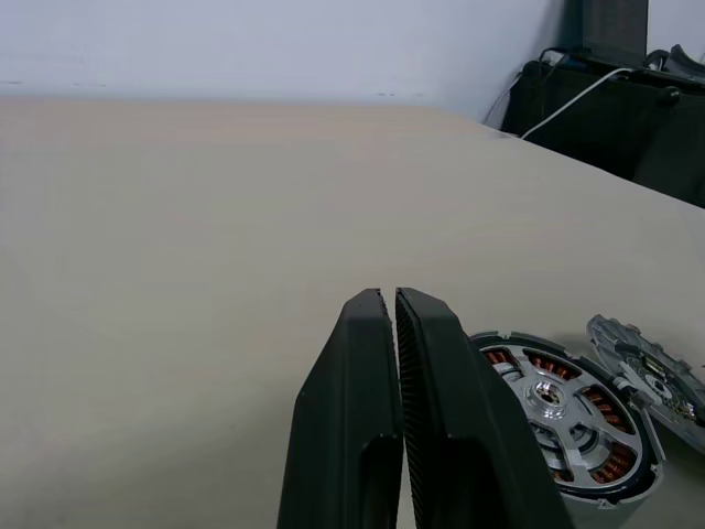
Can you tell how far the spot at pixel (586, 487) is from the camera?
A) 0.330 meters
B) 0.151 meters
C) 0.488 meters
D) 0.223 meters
B
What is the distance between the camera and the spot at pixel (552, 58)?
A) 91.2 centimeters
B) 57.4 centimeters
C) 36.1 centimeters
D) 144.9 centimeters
A
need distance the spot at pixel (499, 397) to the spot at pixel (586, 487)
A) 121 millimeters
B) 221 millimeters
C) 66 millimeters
A
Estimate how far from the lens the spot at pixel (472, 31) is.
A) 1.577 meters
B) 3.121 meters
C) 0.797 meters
C
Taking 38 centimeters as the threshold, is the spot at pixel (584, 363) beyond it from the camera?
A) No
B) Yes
A
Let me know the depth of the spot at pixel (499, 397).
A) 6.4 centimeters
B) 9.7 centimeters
A
